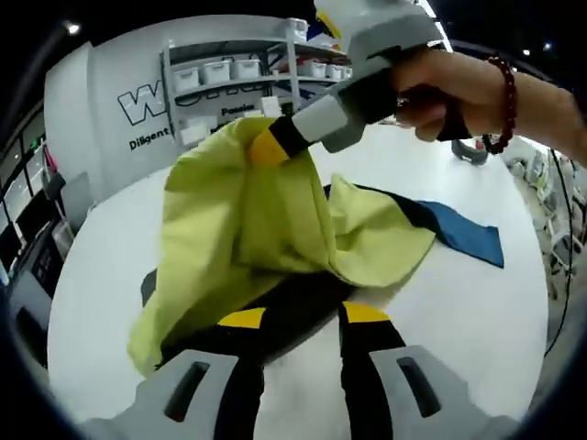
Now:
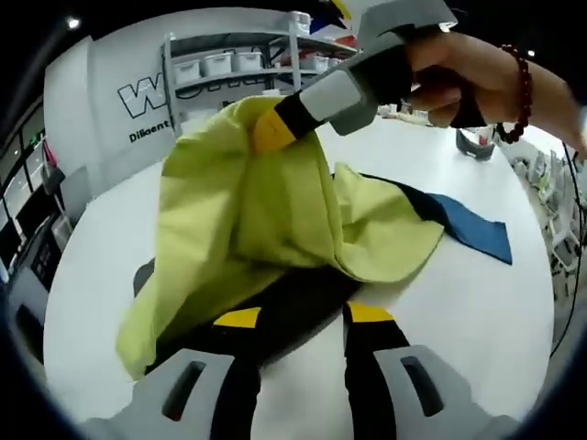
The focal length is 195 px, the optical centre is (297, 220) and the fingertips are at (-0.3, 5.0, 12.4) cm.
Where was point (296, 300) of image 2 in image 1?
[295, 303]
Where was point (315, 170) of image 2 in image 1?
[308, 186]
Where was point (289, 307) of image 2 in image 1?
[288, 310]
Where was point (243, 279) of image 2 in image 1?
[246, 284]
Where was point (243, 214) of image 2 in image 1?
[244, 226]
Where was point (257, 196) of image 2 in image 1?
[256, 208]
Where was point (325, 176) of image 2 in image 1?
[317, 192]
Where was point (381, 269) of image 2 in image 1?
[374, 273]
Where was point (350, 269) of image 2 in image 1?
[344, 275]
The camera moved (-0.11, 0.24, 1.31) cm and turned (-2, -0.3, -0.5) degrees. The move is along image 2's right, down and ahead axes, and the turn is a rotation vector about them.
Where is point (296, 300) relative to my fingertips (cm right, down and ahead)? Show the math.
In image 1: (295, 303)
Lens distortion: small
Without the rotation = (295, 303) rotated by (2, 0.3, 0.5) degrees = (295, 295)
Parallax in y = 295 − 300 = -5 px, too small to triangulate
Depth ≈ 15.0 cm
Right of the camera ≈ -0.1 cm
Down from the camera ≈ 6.6 cm
Offset = (right, down, depth) − fingertips = (-0.1, 6.6, 15.0) − (-0.3, 5.0, 12.4) = (0.2, 1.6, 2.6) cm
Between the fingers? no
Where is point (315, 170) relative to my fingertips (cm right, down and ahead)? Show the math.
In image 1: (308, 186)
Lens distortion: small
Without the rotation = (308, 186) rotated by (2, 0.3, 0.5) degrees = (309, 179)
Parallax in y = 179 − 170 = 9 px, too small to triangulate
Depth ≈ 13.2 cm
Right of the camera = (x − centre x) × depth / focal length = (315 − 297) × 13.2 / 195 = 1.2 cm
Down from the camera = (y − centre y) × depth / focal length = (170 − 220) × 13.2 / 195 = -3.4 cm
Offset = (right, down, depth) − fingertips = (1.2, -3.4, 13.2) − (-0.3, 5.0, 12.4) = (1.5, -8.4, 0.8) cm
Between the fingers? no
